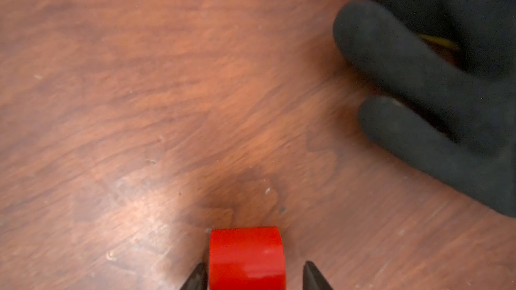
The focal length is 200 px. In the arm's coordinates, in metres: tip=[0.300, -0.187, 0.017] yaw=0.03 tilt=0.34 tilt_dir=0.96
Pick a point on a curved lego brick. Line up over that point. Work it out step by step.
Curved lego brick: at (244, 250)
Where the gripper would land: (257, 268)
Error right in the image ≈ -0.008 m
Error up in the image ≈ 0.016 m
Image right, in the arm's axes = (cos(yaw), sin(yaw)) = (cos(0.03), sin(0.03)) = (1.000, 0.030)
Image up, in the arm's axes = (-sin(yaw), cos(yaw)) = (-0.030, 1.000)
Move = error right * image right + error up * image up = -0.008 * (1.000, 0.030) + 0.016 * (-0.030, 1.000) = (-0.008, 0.016) m
New position = tip + move = (0.300, -0.187) + (-0.008, 0.016) = (0.292, -0.171) m
Length of the move = sqrt((-0.008)^2 + 0.016^2) = 0.018 m
Already lined up (within 0.02 m)? 0.018 < 0.02, so yes
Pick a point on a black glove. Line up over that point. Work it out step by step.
Black glove: at (455, 95)
Where the gripper would land: (257, 268)
Error right in the image ≈ 0.075 m
Error up in the image ≈ 0.074 m
Image right, in the arm's axes = (cos(yaw), sin(yaw)) = (cos(0.03), sin(0.03)) = (1.000, 0.030)
Image up, in the arm's axes = (-sin(yaw), cos(yaw)) = (-0.030, 1.000)
Move = error right * image right + error up * image up = 0.075 * (1.000, 0.030) + 0.074 * (-0.030, 1.000) = (0.073, 0.076) m
New position = tip + move = (0.300, -0.187) + (0.073, 0.076) = (0.373, -0.111) m
Length of the move = sqrt(0.073^2 + 0.076^2) = 0.105 m
Already lined up (within 0.02 m)? 0.105 >= 0.02, so no
